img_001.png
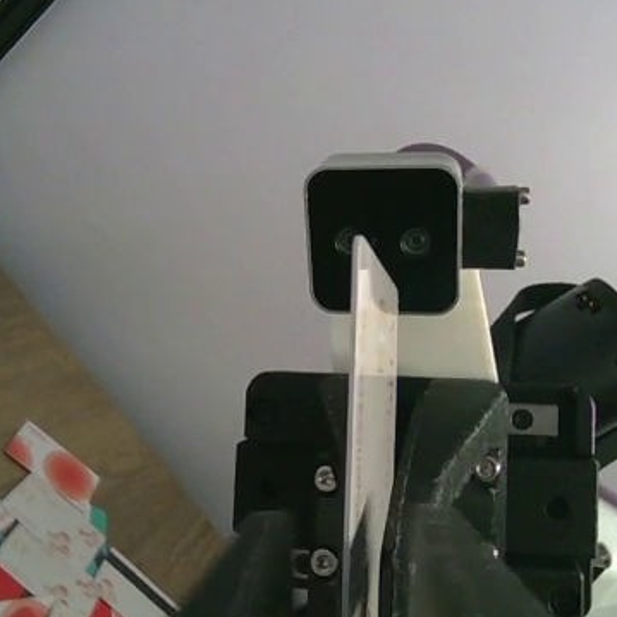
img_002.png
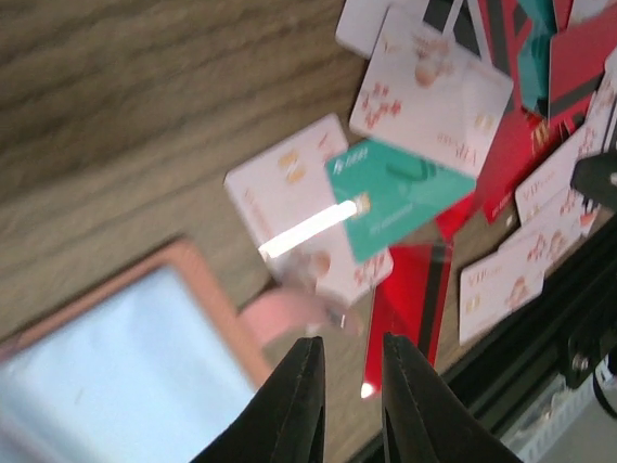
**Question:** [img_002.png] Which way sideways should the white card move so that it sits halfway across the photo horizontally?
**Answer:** Left

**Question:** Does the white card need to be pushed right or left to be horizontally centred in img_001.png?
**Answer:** Right

